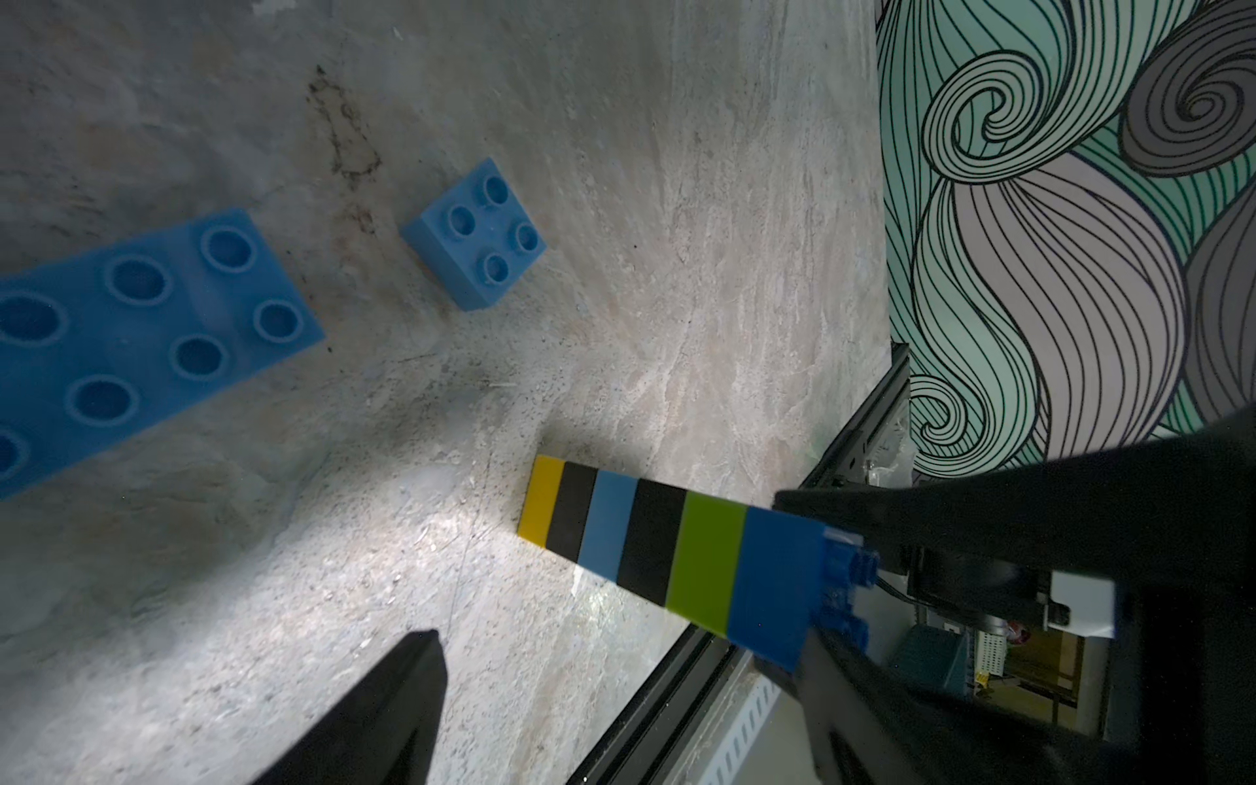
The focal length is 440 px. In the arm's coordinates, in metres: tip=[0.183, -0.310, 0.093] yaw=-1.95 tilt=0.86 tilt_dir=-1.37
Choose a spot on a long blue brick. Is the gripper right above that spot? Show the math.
Long blue brick: at (135, 326)
Spot straight below the gripper: (452, 544)
Error right in the picture ≈ -0.073 m
Error up in the picture ≈ 0.065 m
Picture right, in the arm's axes = (cos(yaw), sin(yaw)) = (cos(-1.95), sin(-1.95)) = (-0.370, -0.929)
Picture up, in the arm's axes = (-sin(yaw), cos(yaw)) = (0.929, -0.370)
Move = error right · picture right + error up · picture up = -0.073 · (-0.370, -0.929) + 0.065 · (0.929, -0.370) = (0.087, 0.044) m
New position = tip + move = (0.183, -0.310) + (0.087, 0.044) = (0.270, -0.266) m
Distance to move = √(0.087² + 0.044²) = 0.097 m
Lined up (within 0.02 m)? 0.097 ≥ 0.02, so no
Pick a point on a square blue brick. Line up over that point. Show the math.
Square blue brick: at (476, 235)
Spot straight below the gripper: (452, 544)
Error right in the picture ≈ 0.000 m
Error up in the picture ≈ 0.097 m
Picture right, in the arm's axes = (cos(yaw), sin(yaw)) = (cos(-1.95), sin(-1.95)) = (-0.370, -0.929)
Picture up, in the arm's axes = (-sin(yaw), cos(yaw)) = (0.929, -0.370)
Move = error right · picture right + error up · picture up = 0.000 · (-0.370, -0.929) + 0.097 · (0.929, -0.370) = (0.090, -0.036) m
New position = tip + move = (0.183, -0.310) + (0.090, -0.036) = (0.273, -0.346) m
Distance to move = √(0.090² + (-0.036)²) = 0.097 m
Already lined up (within 0.02 m)? 0.097 ≥ 0.02, so no
